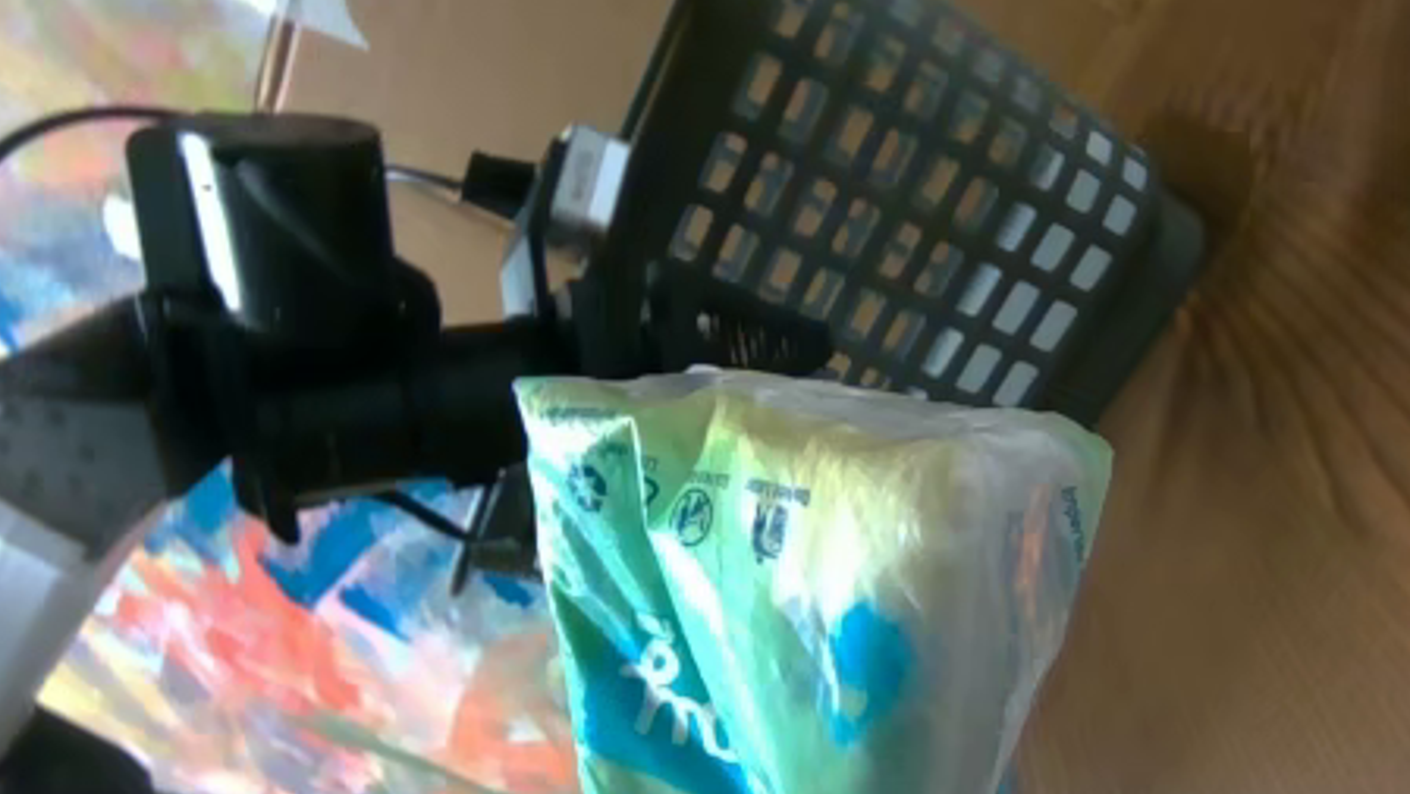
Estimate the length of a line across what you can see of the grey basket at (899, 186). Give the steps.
Real size ≈ 26.8 cm
Edge pixels: (664, 43), (1141, 352)
Size in the image = √((1141 - 664)² + (352 - 43)²) = 568 px
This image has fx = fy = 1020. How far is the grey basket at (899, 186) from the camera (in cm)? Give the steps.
Distance from the camera = focal length × real size / size in the image = 1020 × 26.8 / 568 = 48.1 cm
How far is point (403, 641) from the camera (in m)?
1.160
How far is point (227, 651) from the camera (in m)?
1.162
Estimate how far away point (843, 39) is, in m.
0.441
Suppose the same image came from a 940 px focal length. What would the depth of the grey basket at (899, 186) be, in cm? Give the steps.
Distance from the camera = focal length × real size / size in the image = 940 × 26.8 / 568 = 44.4 cm
